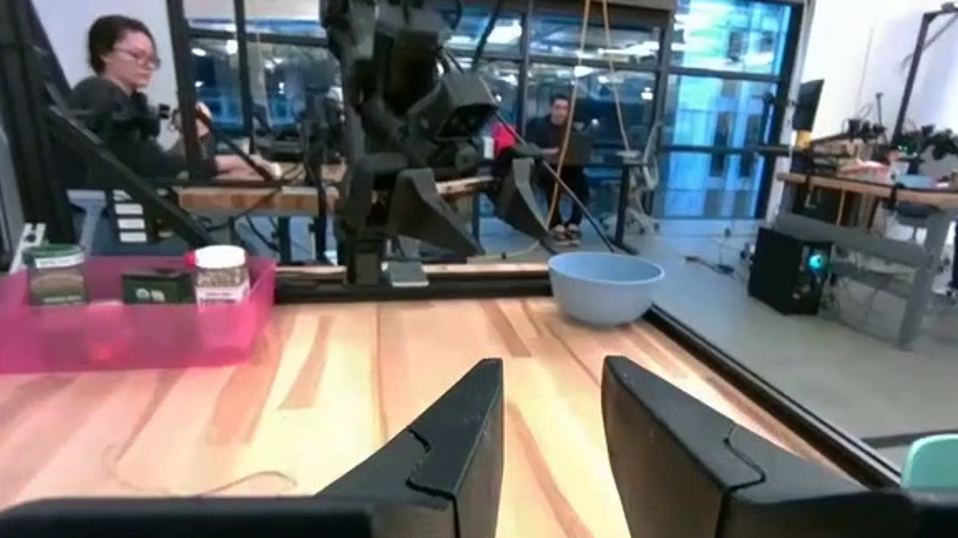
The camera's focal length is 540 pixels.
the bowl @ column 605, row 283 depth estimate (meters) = 0.642
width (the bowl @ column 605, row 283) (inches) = 5.0
